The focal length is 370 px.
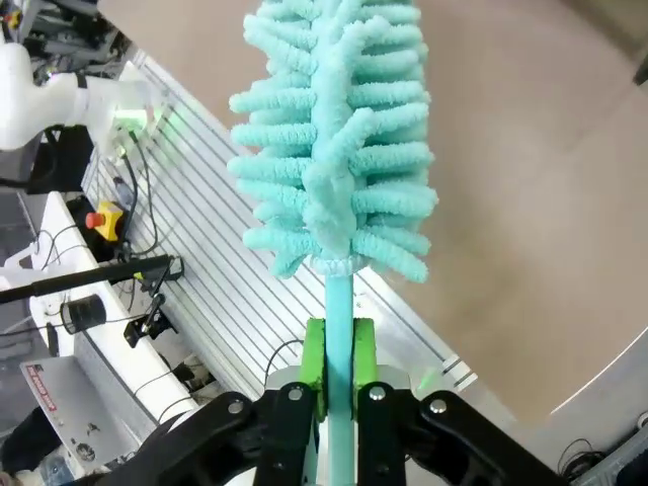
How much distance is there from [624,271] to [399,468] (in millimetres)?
395

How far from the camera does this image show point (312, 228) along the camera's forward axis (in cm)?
10.2

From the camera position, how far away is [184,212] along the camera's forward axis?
74.7 cm

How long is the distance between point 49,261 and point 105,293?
0.309 meters

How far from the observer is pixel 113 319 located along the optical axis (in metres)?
0.773

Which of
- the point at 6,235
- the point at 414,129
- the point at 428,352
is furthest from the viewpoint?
the point at 6,235

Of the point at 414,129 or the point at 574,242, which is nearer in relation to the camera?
the point at 414,129

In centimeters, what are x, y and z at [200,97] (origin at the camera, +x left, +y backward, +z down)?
(18.9, -51.2, -23.6)

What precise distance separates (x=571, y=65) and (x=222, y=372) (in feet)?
2.746

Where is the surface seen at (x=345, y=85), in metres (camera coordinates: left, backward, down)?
(-0.007, -0.099, -0.048)

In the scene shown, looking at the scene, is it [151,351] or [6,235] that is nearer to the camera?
[151,351]

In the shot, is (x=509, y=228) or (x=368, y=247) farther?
(x=509, y=228)

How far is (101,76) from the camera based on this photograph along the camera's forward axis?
5.937 ft

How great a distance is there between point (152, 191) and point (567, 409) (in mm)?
1576

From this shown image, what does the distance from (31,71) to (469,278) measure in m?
0.842

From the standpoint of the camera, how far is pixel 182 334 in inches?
31.78

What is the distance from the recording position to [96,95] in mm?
628

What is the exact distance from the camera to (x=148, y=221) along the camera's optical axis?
804 millimetres

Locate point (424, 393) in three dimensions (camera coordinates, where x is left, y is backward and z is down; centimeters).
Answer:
(-16.8, -55.7, 23.7)

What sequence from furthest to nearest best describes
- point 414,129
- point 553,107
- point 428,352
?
point 428,352, point 553,107, point 414,129

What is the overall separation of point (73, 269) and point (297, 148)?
97.4cm

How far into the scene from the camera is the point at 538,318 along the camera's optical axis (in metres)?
0.360

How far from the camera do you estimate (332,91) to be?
98mm
